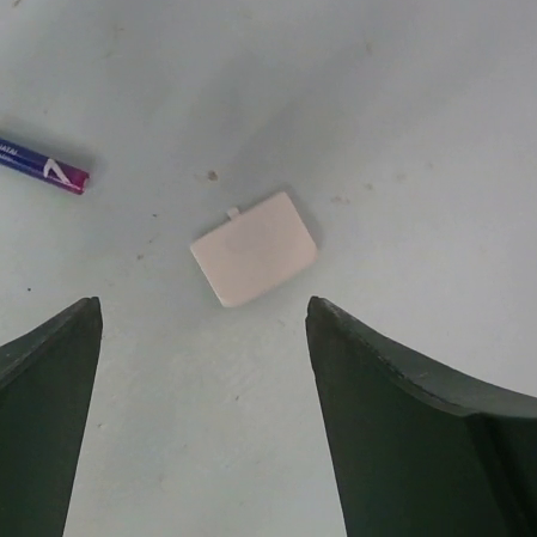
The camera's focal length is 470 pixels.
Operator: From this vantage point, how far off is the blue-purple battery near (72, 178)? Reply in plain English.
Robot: Roughly 191 mm from the viewpoint.
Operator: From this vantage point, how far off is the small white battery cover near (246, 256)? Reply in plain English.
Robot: Roughly 211 mm from the viewpoint.
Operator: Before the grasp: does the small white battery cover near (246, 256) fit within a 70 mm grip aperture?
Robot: Yep.
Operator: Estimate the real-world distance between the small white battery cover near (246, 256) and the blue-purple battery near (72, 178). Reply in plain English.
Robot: I'd say 82 mm.
